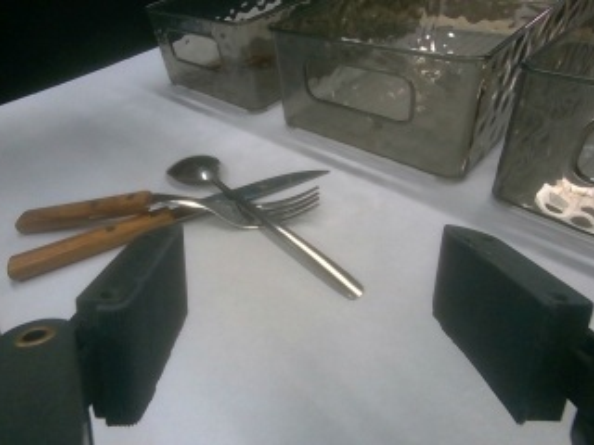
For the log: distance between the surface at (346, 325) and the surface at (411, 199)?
About 9.8 centimeters.
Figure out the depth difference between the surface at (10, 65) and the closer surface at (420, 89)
About 75.3 centimeters.
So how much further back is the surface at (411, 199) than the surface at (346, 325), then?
About 6.2 centimeters.
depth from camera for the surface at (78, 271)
About 22.7 centimeters.
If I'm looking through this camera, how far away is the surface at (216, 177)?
About 28.3 centimeters.
